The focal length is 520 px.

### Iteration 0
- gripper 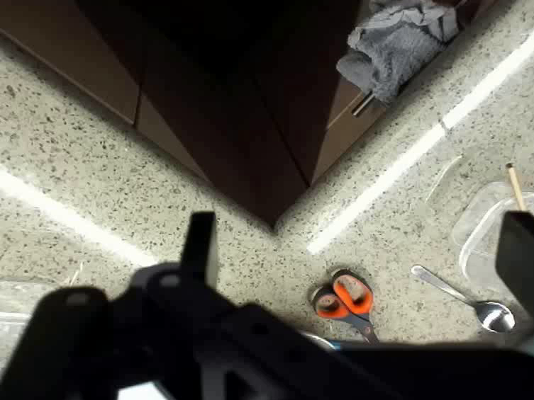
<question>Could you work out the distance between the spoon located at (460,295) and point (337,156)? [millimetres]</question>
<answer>about 254 mm</answer>
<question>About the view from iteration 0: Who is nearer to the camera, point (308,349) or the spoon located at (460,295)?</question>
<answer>point (308,349)</answer>
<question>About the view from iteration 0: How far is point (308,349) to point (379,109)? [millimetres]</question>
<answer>about 569 mm</answer>

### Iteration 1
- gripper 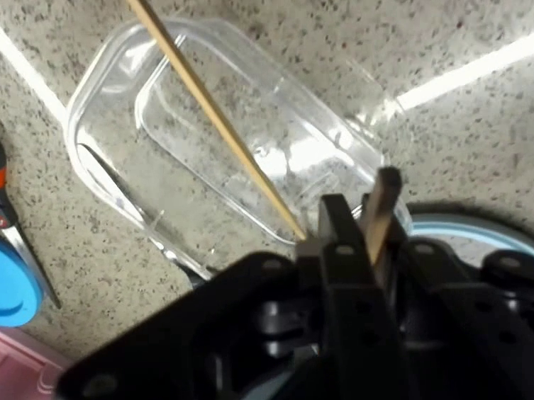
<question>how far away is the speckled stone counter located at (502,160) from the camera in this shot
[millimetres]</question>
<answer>about 303 mm</answer>
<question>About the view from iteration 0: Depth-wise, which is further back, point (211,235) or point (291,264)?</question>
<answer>point (291,264)</answer>
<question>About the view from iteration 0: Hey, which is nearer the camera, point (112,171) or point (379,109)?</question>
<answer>point (112,171)</answer>
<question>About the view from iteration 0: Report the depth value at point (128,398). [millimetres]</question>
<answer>about 618 mm</answer>
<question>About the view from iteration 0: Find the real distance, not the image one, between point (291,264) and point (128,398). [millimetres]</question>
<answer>about 247 mm</answer>
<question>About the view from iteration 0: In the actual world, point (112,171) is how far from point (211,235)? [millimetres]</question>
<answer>about 423 mm</answer>
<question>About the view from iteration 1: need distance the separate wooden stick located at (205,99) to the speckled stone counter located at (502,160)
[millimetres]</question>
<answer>about 175 mm</answer>
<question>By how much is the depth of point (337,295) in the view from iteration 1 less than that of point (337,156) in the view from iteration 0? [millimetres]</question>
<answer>558 mm</answer>
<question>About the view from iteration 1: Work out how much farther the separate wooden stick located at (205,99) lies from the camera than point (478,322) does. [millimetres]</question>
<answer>about 169 mm</answer>
